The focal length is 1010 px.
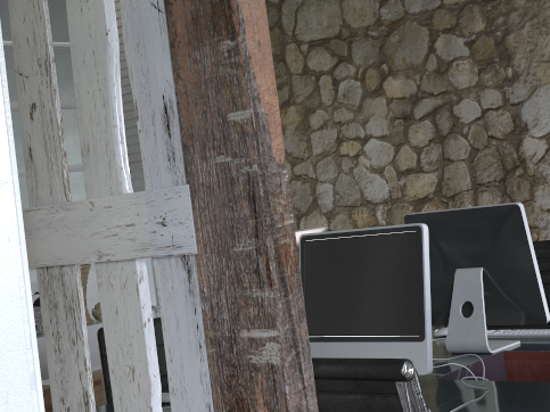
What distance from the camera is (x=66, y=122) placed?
5256 mm

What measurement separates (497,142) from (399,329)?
6.50 feet

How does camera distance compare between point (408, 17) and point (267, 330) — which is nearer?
point (267, 330)

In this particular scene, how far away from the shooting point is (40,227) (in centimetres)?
206

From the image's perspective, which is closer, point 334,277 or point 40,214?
point 40,214

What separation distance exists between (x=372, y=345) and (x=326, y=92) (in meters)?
2.57

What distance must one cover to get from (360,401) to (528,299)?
148 cm

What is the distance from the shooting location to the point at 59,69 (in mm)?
5247

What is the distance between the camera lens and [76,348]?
2.03 metres

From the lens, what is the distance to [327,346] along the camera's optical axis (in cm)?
305

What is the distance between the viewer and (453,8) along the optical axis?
470cm

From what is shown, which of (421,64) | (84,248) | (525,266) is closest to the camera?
(84,248)

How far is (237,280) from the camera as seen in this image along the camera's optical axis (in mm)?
1686

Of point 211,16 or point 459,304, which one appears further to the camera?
point 459,304

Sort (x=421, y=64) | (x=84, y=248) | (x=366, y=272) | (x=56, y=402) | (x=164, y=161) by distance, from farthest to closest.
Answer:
(x=421, y=64) > (x=366, y=272) > (x=56, y=402) > (x=84, y=248) > (x=164, y=161)

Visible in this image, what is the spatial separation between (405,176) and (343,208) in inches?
17.9

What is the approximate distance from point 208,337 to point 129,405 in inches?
11.0

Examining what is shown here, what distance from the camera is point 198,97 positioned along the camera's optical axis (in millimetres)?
1708

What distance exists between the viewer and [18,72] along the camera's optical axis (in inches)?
82.1

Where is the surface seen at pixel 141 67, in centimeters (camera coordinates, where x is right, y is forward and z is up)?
(-24, 182, 25)

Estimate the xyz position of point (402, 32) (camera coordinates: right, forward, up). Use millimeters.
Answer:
(629, 4913, 858)

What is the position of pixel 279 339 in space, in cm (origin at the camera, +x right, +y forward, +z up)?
(1, 163, -21)

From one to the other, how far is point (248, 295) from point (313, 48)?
3.80 m
